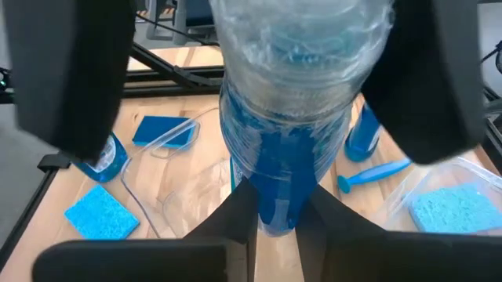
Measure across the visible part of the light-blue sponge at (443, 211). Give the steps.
Actual span ≈ 10.9 cm
Edge pixels: (412, 217), (492, 204)
Span in the image = √((492 − 412)² + (217 − 204)²) = 81 px
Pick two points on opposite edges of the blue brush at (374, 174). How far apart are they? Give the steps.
Actual span ≈ 11.4 cm
Edge pixels: (338, 185), (409, 165)
Span in the image = √((409 − 338)² + (185 − 165)²) = 74 px
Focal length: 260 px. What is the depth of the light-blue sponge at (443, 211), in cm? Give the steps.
Depth = focal length × actual span / span in the image = 260 × 10.9 / 81 = 35.0 cm
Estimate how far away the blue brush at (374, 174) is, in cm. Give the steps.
Depth = focal length × actual span / span in the image = 260 × 11.4 / 74 = 40.1 cm
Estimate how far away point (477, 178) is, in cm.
37.5
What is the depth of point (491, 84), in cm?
164.6
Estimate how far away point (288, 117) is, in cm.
6.6
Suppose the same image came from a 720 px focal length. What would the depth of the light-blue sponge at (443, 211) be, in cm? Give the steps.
Depth = focal length × actual span / span in the image = 720 × 10.9 / 81 = 96.9 cm
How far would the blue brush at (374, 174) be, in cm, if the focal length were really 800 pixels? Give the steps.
Depth = focal length × actual span / span in the image = 800 × 11.4 / 74 = 123.2 cm
